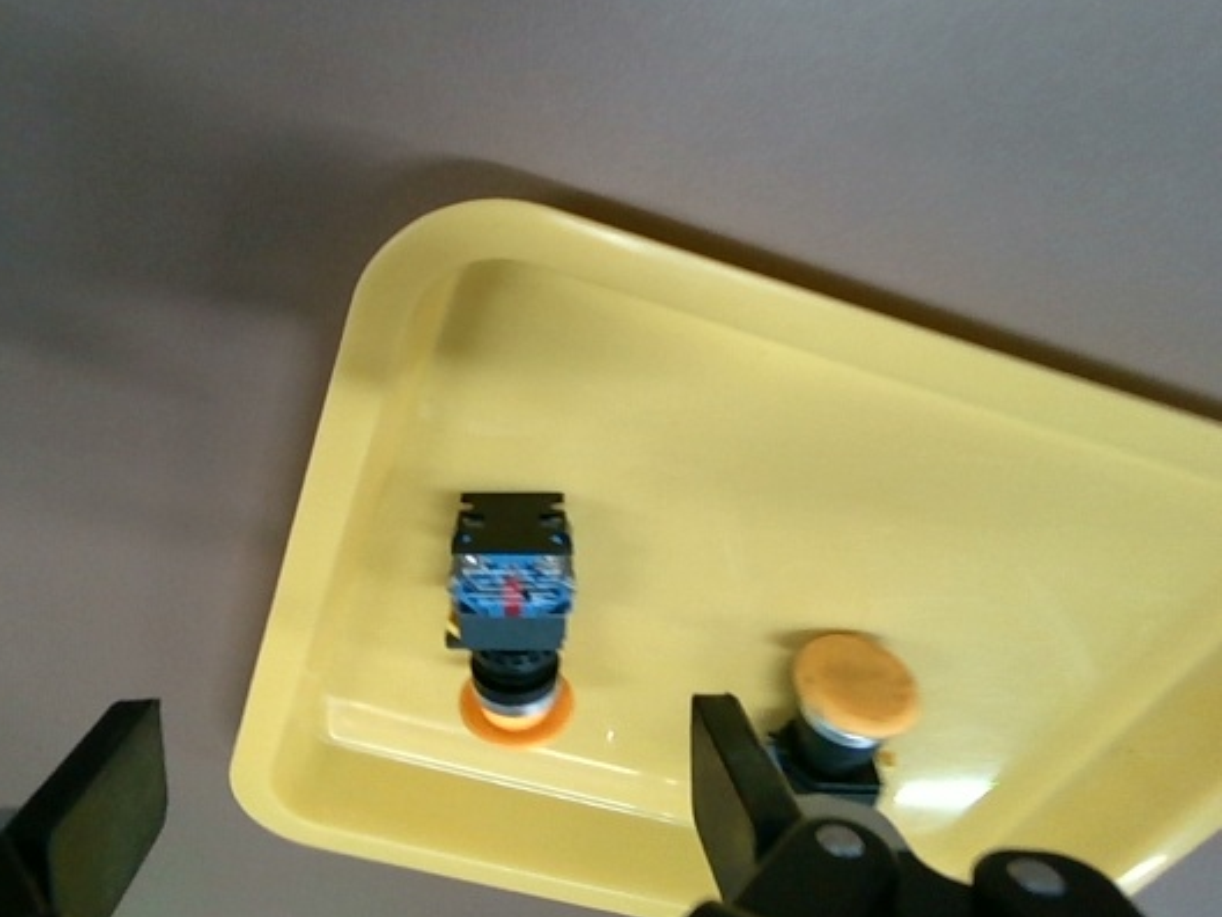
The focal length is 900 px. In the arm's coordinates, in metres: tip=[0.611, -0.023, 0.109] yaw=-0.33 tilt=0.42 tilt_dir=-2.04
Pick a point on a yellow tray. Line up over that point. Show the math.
Yellow tray: pixel (1038, 499)
Where the gripper would land: (468, 393)
Offset right in the image: about 0.172 m
Offset up in the image: about -0.034 m
Image right, in the arm's axes = (cos(yaw), sin(yaw)) = (cos(-0.33), sin(-0.33)) = (0.946, -0.324)
Image up, in the arm's axes = (-sin(yaw), cos(yaw)) = (0.324, 0.946)
Move = offset right * image right + offset up * image up = 0.172 * (0.946, -0.324) + (-0.034) * (0.324, 0.946) = (0.152, -0.088) m
Goal = tip + move = (0.611, -0.023) + (0.152, -0.088) = (0.763, -0.111) m
Distance to move = sqrt(0.152^2 + (-0.088)^2) = 0.176 m
Already lined up (within 0.02 m)? 0.176 >= 0.02, so no
